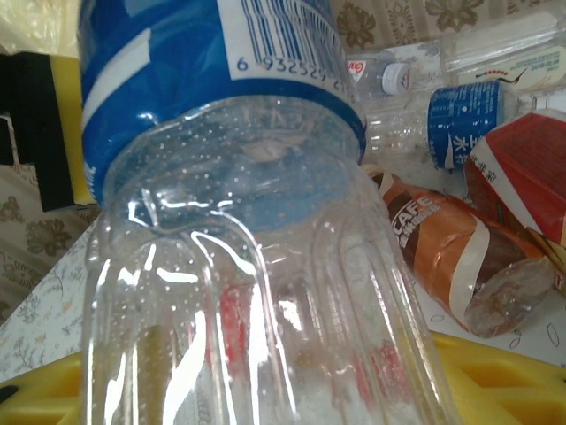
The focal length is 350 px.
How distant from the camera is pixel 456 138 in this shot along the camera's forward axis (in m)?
0.250

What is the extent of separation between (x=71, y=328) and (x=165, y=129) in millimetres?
448

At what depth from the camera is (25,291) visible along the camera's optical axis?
0.576 metres

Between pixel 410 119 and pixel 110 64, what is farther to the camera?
pixel 410 119

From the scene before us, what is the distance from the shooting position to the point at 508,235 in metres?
0.177

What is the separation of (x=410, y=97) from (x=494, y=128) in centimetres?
8.4

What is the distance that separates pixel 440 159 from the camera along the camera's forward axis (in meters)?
0.269

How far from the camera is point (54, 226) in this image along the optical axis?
0.594 m

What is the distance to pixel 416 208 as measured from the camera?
0.217m

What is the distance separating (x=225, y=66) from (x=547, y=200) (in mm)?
179

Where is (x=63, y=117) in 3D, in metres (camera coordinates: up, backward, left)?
(0.036, -0.131, 0.086)

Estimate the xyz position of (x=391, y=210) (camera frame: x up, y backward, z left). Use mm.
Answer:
(1, -233, -71)

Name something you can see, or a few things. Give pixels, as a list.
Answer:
- clear plastic bottle (256,266)

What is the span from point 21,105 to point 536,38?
357mm

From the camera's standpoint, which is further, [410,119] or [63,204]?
[410,119]

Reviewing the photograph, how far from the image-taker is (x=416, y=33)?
0.473 meters

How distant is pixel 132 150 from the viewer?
7.6 centimetres

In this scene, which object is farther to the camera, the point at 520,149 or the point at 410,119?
the point at 410,119
